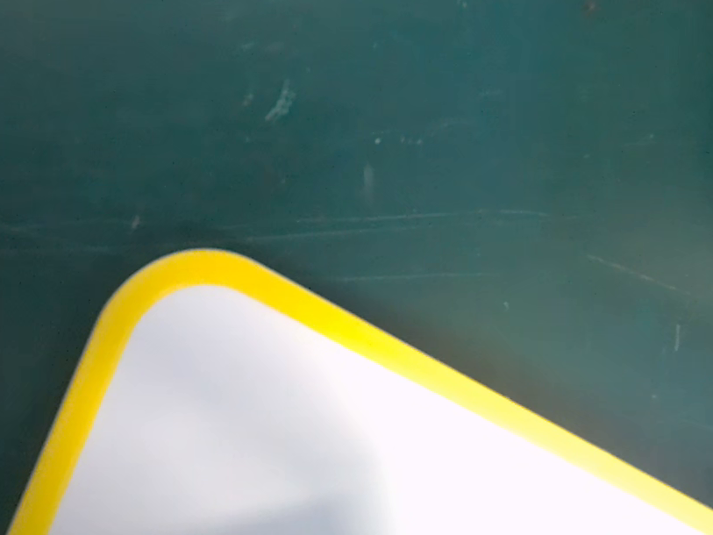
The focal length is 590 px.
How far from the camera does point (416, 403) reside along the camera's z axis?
5.03 inches

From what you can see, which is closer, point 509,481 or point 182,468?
point 182,468

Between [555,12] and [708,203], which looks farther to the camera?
[708,203]

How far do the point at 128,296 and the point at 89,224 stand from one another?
1.3cm

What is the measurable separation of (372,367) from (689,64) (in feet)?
0.356

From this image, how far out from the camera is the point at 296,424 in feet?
0.365

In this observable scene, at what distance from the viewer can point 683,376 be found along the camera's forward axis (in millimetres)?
177

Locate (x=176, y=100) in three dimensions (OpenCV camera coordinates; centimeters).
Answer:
(-3.1, -2.6, 9.8)

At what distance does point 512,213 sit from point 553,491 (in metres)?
0.063

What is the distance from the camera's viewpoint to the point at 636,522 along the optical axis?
168 millimetres

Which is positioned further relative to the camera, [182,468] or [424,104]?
[424,104]

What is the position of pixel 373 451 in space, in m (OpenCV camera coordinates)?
(0.003, 0.035, 0.121)

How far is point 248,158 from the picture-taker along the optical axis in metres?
0.106

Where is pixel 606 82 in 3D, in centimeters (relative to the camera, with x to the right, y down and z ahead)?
(5.3, -3.8, 15.3)

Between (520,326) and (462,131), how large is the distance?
4.3 centimetres

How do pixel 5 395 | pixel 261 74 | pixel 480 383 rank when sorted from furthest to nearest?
pixel 480 383, pixel 261 74, pixel 5 395

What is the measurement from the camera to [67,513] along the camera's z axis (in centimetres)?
8.8

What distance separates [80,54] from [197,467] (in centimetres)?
6.8

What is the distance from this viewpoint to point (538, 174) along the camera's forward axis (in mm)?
144

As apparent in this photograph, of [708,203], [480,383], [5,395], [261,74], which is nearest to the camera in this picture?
[5,395]

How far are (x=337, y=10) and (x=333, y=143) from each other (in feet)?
0.073

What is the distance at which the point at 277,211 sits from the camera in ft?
0.360

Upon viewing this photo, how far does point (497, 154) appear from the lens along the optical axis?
137mm
